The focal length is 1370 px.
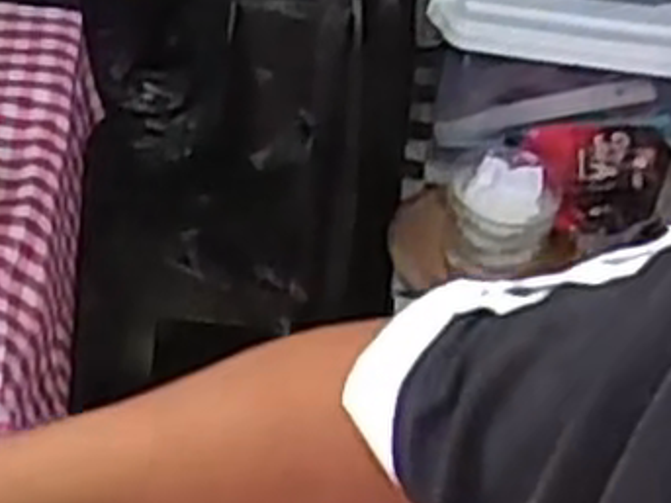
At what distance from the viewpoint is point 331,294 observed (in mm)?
1390

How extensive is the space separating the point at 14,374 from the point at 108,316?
557mm

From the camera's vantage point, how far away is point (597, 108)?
1568 millimetres

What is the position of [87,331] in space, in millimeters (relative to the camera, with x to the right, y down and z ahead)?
(-268, 86, 1457)

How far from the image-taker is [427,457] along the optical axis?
1.456 feet

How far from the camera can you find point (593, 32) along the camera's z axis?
155.0 centimetres

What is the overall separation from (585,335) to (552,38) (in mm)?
1190

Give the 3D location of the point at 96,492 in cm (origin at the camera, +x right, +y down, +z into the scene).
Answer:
(-7.3, 7.4, 41.3)

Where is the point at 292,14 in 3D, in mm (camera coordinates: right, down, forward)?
(-39, -208, 1215)

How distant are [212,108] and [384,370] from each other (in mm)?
889

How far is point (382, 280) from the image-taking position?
1.43 metres

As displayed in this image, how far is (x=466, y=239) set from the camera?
1.42 meters

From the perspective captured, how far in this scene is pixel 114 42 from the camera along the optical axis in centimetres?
125.4

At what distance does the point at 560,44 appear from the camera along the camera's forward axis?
1535mm

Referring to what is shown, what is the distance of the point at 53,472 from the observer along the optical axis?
1.327 feet
